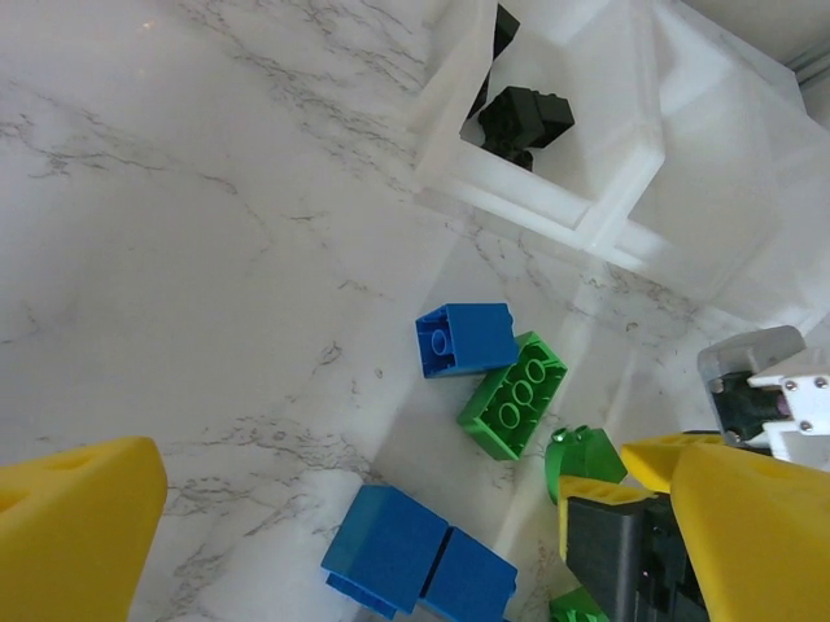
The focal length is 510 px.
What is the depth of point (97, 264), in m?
0.206
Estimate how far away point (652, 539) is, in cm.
20.3
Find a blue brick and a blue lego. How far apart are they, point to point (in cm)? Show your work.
Blue brick: pixel (384, 547), depth ≈ 19.8 cm
Blue lego: pixel (462, 337), depth ≈ 24.5 cm
Gap across the image ≈ 8.7 cm
Depth gap = 24.5 − 19.8 = 4.7 cm
Distance = √(gap across the image² + depth gap²) = √(8.7² + 4.7²) = 9.9 cm
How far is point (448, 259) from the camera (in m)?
0.295
